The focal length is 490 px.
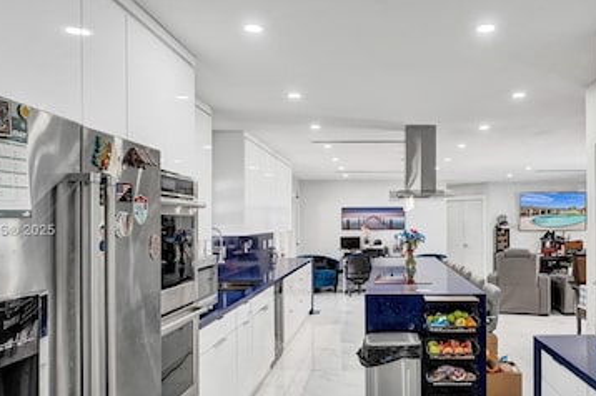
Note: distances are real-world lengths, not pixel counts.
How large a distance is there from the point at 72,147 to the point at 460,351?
126 inches

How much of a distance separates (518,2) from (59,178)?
215cm

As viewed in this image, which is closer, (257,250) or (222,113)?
(222,113)

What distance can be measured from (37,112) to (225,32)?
1792mm

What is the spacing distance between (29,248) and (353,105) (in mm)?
3671

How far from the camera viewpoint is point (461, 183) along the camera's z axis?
1208 cm

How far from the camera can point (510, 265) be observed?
765 cm

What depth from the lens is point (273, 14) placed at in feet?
8.68

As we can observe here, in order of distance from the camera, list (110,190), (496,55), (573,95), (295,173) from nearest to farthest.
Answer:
(110,190) < (496,55) < (573,95) < (295,173)

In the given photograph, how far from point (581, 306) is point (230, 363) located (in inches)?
113

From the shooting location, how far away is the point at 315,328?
283 inches

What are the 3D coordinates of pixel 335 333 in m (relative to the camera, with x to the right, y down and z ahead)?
(0.55, 1.92, 6.80)

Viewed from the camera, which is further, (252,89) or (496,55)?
(252,89)

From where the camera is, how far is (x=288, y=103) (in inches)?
179

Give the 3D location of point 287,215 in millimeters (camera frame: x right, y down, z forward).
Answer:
(-128, 300, 8044)

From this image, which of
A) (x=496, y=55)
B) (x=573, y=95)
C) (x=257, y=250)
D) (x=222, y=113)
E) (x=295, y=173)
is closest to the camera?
(x=496, y=55)

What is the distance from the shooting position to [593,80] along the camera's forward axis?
11.4 feet

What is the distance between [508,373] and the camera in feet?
12.5

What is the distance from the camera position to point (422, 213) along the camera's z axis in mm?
11381

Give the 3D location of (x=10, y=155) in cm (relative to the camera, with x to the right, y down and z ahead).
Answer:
(-62, -9, 120)

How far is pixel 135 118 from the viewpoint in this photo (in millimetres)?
2605

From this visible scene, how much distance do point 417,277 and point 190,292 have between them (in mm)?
3221

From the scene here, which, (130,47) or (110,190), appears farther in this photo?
(130,47)
